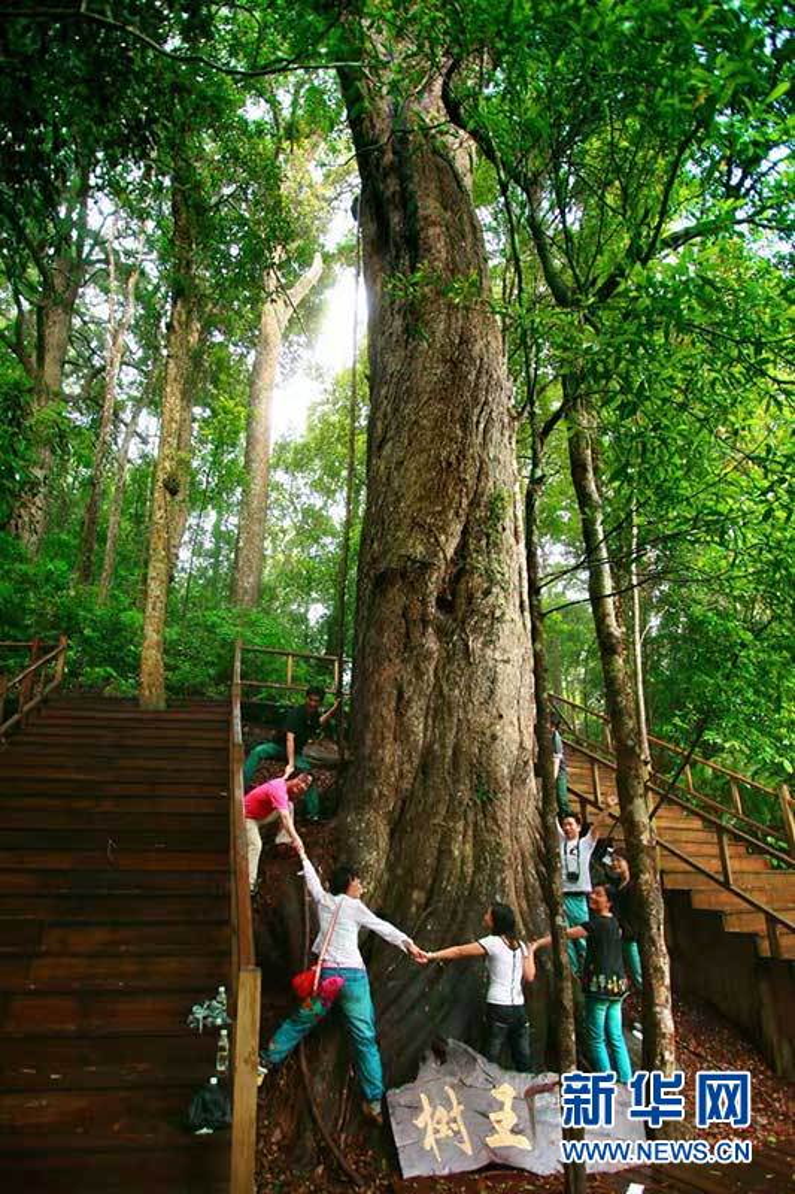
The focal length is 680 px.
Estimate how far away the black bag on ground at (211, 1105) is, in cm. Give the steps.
Edges: (209, 1077), (209, 1134)
Physical span ≈ 29.3 cm
Apparent span = 1134 - 1077 = 57 px
Distance from the camera = focal length × physical span / apparent span = 680 × 29.3 / 57 = 349.5 cm
